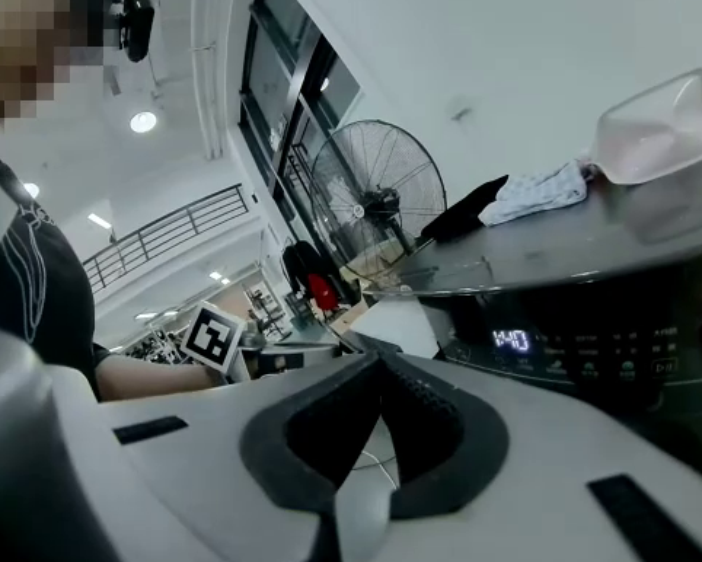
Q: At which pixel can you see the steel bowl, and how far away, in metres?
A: I don't see a steel bowl.
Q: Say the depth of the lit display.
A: approximately 0.16 metres
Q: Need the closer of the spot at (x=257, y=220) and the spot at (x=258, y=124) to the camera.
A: the spot at (x=258, y=124)
